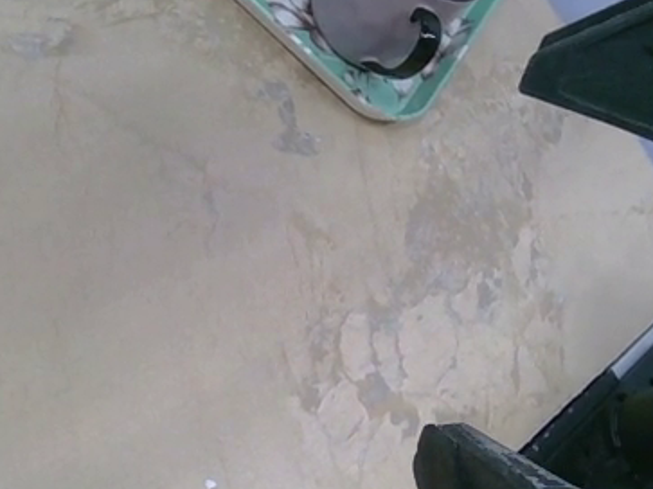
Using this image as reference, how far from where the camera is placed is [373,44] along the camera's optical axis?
0.532m

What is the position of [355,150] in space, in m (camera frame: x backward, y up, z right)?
(-0.534, 0.062, 0.017)

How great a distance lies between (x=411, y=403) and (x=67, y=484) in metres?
0.217

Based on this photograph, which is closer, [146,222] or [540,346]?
[146,222]

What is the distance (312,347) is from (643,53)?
0.262 metres

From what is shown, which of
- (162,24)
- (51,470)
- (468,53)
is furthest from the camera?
(468,53)

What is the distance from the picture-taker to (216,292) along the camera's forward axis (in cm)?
43.1

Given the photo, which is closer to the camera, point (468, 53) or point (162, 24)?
point (162, 24)

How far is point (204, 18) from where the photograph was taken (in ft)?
1.659

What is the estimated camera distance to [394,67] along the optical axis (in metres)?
0.550

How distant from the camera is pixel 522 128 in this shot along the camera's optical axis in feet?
2.113

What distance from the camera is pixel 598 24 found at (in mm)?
242

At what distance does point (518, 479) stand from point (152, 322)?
31.1 centimetres

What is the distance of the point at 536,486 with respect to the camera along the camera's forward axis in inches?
4.38

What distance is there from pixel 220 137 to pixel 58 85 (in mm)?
100

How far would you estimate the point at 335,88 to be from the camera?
0.535 m

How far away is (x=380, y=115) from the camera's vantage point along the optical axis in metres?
0.545

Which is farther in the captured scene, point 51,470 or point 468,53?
point 468,53

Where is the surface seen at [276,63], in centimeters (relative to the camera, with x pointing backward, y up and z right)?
(-52.4, 11.9, -3.5)

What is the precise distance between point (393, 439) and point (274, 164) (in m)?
0.184

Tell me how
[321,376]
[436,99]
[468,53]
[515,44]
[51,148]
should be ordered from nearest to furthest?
[51,148]
[321,376]
[436,99]
[468,53]
[515,44]

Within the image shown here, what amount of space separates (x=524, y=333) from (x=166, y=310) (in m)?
0.268

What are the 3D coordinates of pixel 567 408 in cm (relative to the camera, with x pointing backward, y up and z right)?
(-54.6, -11.5, 16.5)
